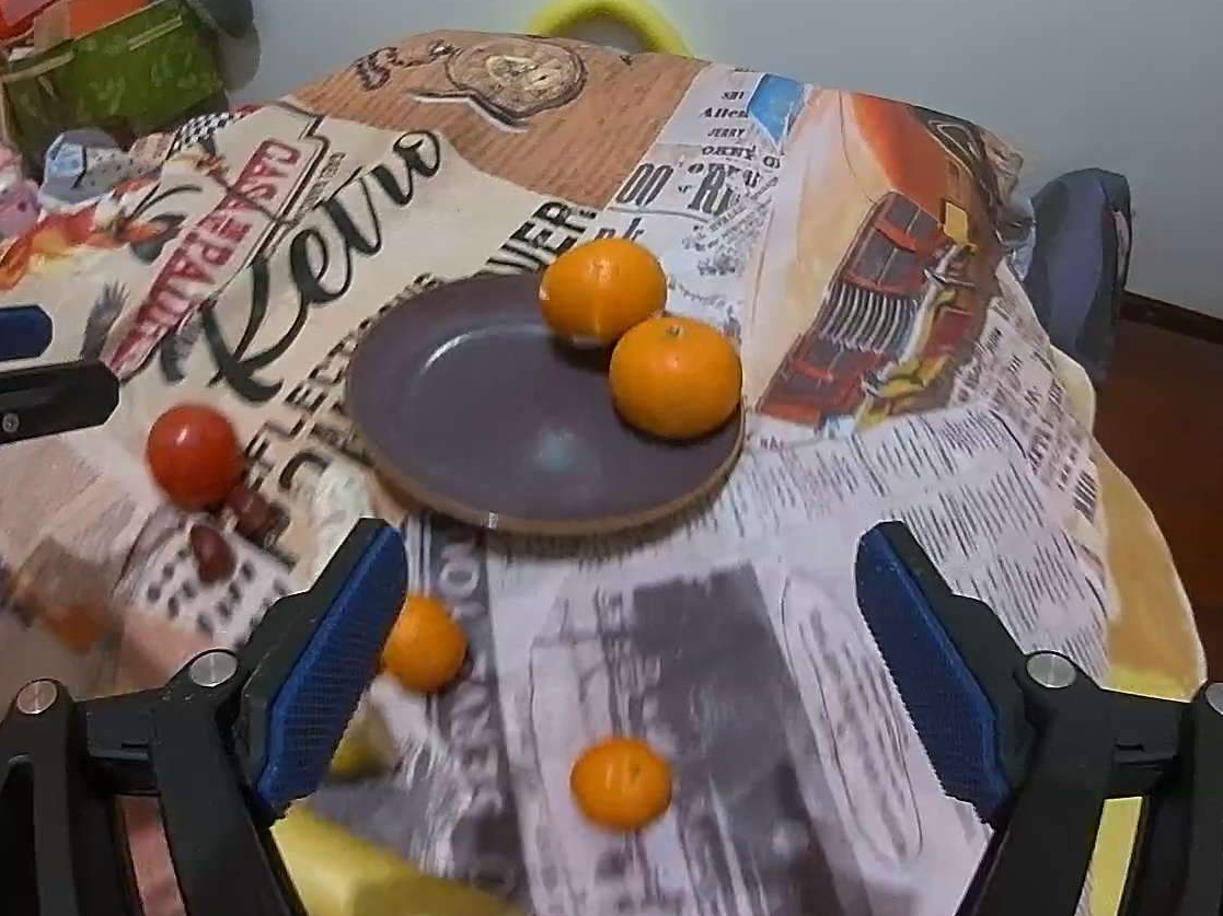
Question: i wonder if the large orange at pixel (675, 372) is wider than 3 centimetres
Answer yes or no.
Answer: yes

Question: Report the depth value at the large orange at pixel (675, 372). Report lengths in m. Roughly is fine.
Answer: around 0.31 metres

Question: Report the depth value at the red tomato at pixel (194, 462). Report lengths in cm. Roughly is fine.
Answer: around 25 centimetres

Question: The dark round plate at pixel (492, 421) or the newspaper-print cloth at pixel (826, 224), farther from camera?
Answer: the newspaper-print cloth

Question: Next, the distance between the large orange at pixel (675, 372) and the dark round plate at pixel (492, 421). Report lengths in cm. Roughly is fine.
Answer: around 9 centimetres

